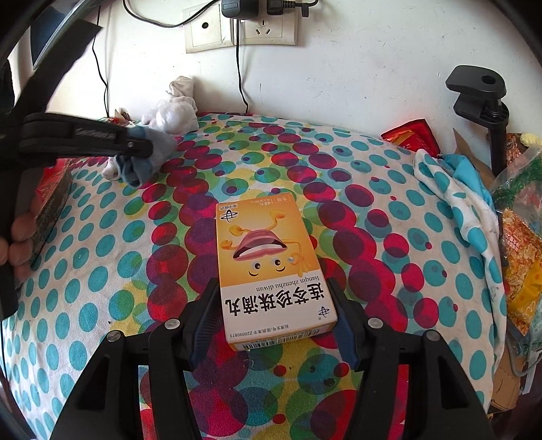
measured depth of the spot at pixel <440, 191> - 17 cm.
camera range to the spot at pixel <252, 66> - 21 cm.
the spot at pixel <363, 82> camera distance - 19 cm.
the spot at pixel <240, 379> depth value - 8 cm.
